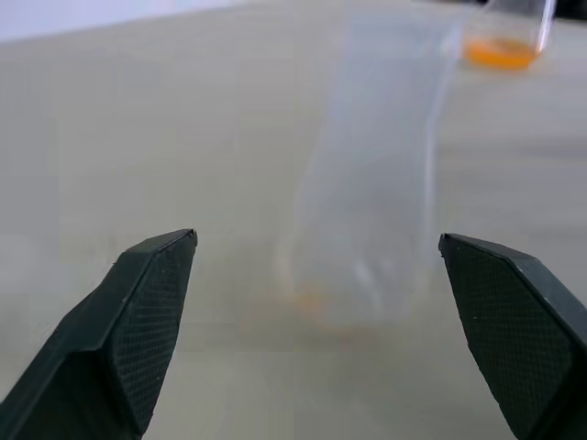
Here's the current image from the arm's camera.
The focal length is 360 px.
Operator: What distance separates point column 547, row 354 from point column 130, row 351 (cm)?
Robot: about 7.1 centimeters
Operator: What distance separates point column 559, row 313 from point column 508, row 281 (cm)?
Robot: about 1.2 centimeters
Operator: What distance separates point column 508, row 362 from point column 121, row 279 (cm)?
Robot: about 7.6 centimeters
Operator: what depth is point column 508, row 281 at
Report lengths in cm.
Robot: about 7.1 centimeters
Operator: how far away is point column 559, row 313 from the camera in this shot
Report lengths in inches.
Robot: about 2.4 inches
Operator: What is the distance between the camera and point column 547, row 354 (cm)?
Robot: about 6.1 centimeters
